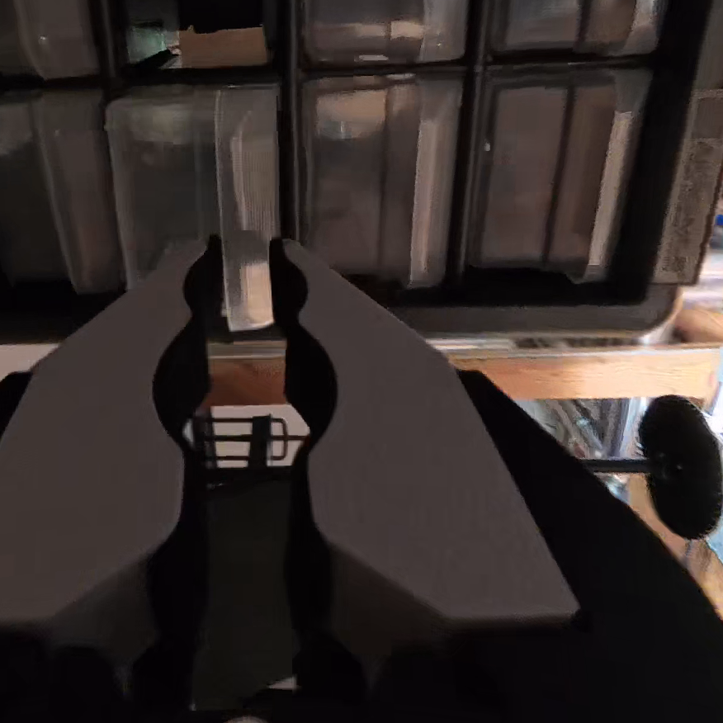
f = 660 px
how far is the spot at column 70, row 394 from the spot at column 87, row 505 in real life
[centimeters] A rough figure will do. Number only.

2

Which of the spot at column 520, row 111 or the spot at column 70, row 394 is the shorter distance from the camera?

spot at column 70, row 394

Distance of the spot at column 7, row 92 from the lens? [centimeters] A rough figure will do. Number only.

15

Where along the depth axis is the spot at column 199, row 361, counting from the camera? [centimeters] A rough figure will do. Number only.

11

